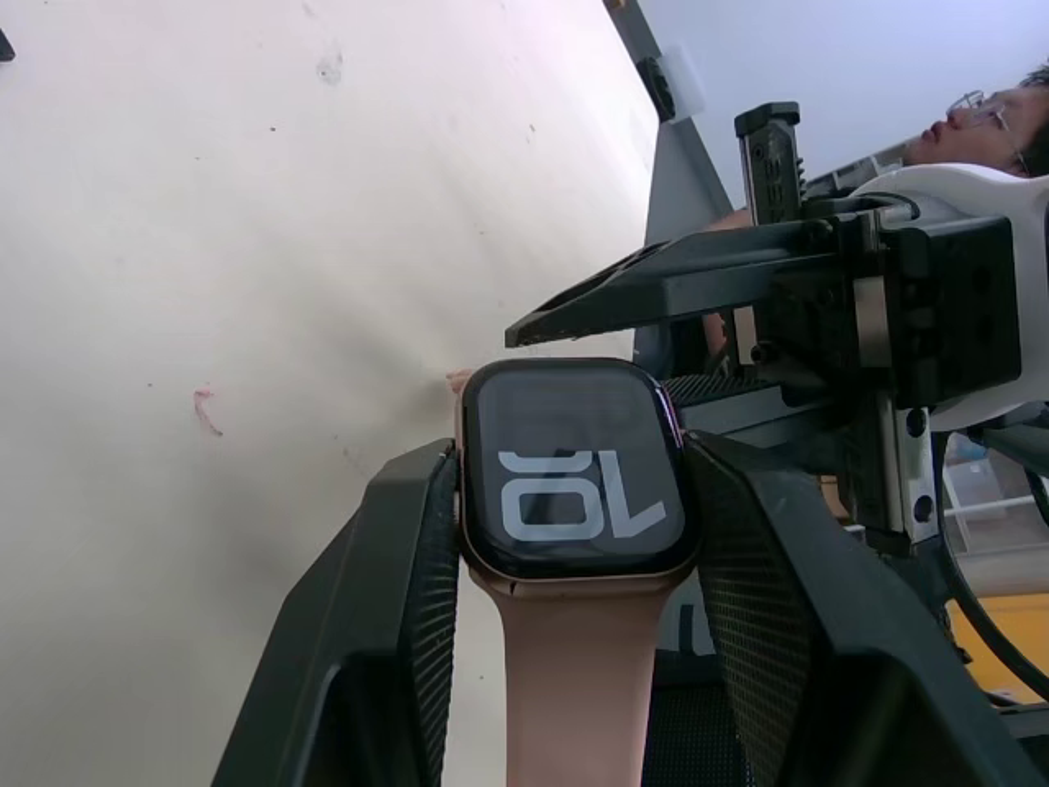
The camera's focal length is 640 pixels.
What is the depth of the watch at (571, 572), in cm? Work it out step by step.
Actual span: about 2.8 cm
Opposite edges: (470, 575), (688, 570)
Span in the image = sqrt((688 - 470)^2 + (575 - 570)^2) = 218 px
Depth = focal length * actual span / span in the image = 640 * 2.8 / 218 = 8.2 cm
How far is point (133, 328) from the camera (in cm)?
13.3
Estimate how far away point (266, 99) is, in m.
0.180
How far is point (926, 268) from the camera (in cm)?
12.0
